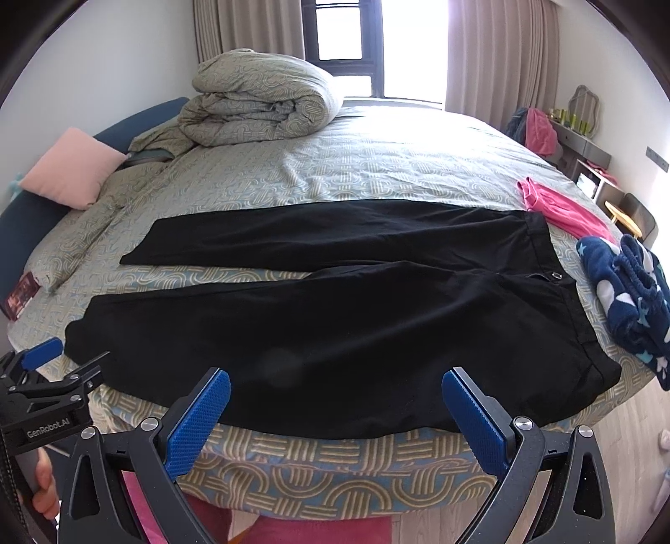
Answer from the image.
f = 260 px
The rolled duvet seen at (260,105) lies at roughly 78cm from the camera.
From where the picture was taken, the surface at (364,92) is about 190cm away.
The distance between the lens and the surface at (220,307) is 30cm.
